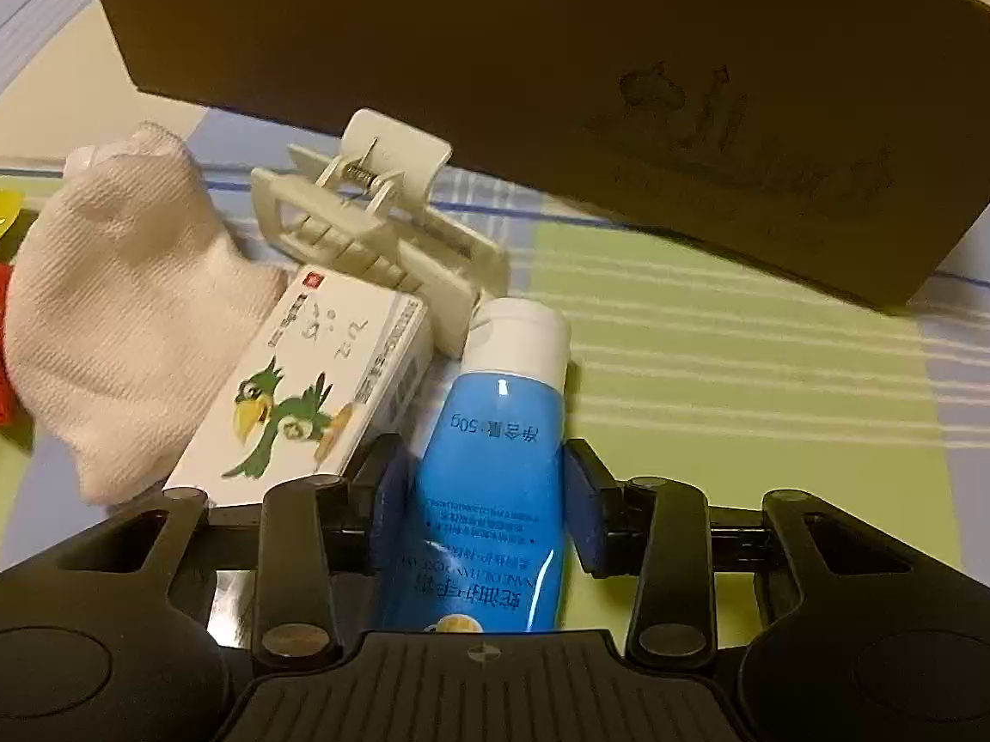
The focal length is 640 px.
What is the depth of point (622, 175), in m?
0.204
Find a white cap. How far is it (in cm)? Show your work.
Pixel: (520, 337)
Opposite edges: (468, 331), (568, 350)
Span in pixels = sqrt((568 - 468)**2 + (350 - 331)**2) = 102 px
True span ~ 2.6 cm
Depth = focal length * true span / span in pixels = 640 * 2.6 / 102 = 16.3 cm
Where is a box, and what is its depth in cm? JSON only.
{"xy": [711, 11], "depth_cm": 14.4}
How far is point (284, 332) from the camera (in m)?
0.163
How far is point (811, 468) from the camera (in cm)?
17.0
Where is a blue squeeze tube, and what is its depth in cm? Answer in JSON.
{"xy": [477, 565], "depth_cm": 12.2}
